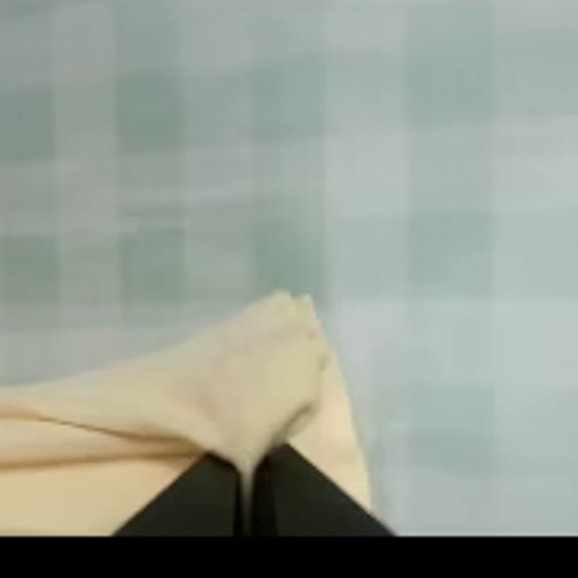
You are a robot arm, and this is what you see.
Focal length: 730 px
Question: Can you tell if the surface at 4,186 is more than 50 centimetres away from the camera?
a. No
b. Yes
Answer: a.

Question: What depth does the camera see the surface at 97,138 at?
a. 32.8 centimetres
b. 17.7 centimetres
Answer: a.

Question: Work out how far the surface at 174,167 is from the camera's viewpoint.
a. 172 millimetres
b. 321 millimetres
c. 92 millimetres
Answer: b.

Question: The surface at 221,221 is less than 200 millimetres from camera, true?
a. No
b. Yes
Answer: a.

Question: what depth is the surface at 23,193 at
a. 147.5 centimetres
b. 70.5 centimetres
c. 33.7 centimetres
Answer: c.

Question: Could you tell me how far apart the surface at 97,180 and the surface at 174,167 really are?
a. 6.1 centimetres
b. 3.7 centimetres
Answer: b.

